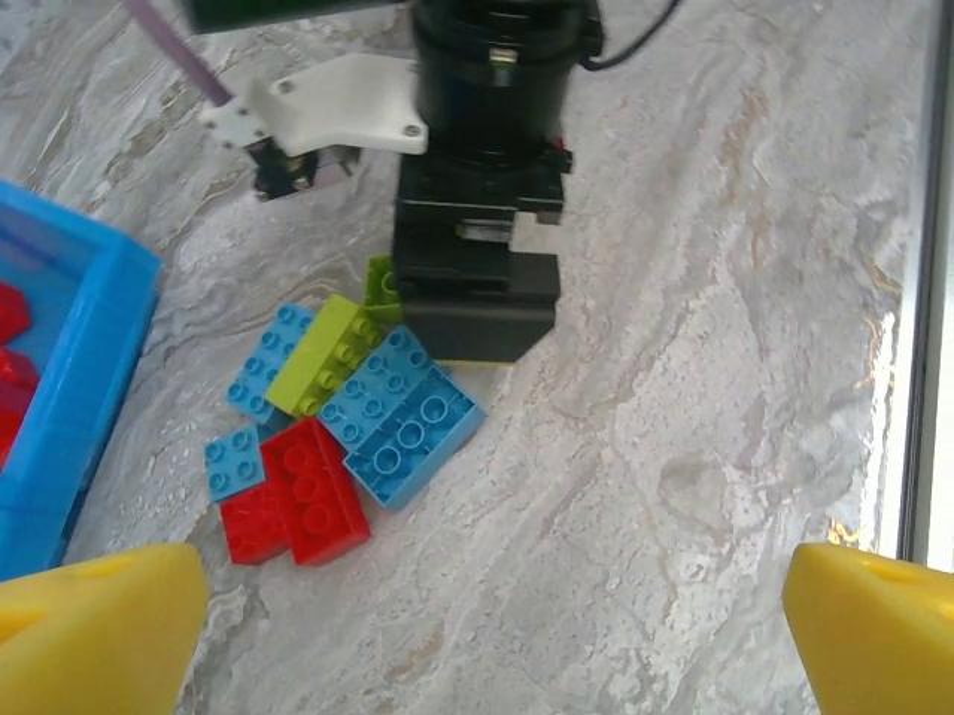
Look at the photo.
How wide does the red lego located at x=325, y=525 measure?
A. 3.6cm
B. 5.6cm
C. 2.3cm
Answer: A
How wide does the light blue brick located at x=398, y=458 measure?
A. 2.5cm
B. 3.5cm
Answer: B
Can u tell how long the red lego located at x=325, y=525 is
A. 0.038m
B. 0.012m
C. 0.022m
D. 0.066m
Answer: D
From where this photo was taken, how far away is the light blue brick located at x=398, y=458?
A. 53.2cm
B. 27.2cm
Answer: B
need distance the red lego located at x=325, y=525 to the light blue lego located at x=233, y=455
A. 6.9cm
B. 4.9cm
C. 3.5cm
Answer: A
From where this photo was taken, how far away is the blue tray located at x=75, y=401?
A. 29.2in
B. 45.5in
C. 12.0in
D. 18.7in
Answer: C
